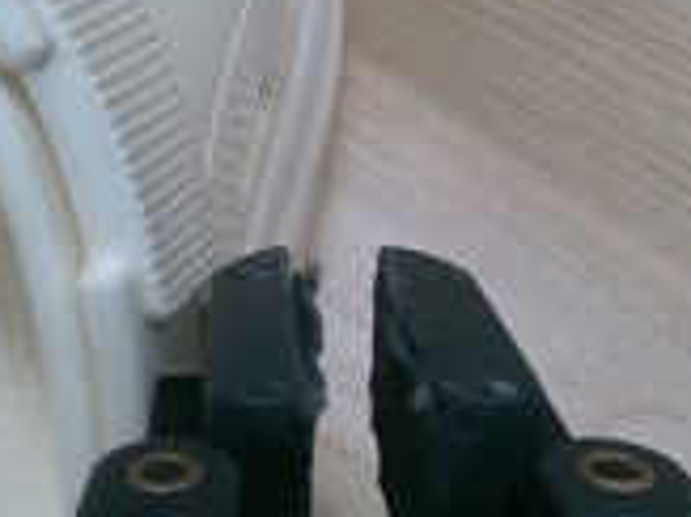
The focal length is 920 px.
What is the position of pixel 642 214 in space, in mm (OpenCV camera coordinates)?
(52, -8, 170)

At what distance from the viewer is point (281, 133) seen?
157mm

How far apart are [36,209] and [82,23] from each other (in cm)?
1.9

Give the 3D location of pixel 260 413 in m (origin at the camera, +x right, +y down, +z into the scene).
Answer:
(-0.007, 0.013, 0.075)

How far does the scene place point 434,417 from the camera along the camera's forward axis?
0.261 feet

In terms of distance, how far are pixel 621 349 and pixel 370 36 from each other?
0.249ft

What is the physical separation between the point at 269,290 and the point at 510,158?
0.091m

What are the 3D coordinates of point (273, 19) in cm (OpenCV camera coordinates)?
(-1.2, -4.0, 15.4)

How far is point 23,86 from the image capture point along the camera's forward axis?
8.9 centimetres

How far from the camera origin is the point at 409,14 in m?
0.185

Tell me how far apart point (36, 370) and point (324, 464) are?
0.178 ft

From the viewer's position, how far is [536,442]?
78 mm

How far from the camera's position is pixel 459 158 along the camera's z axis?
0.174 meters

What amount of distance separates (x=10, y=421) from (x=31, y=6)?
0.309ft

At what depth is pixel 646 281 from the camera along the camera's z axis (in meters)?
0.166

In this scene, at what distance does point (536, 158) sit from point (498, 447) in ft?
0.344

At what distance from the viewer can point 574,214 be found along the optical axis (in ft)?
0.558

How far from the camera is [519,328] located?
0.163 meters
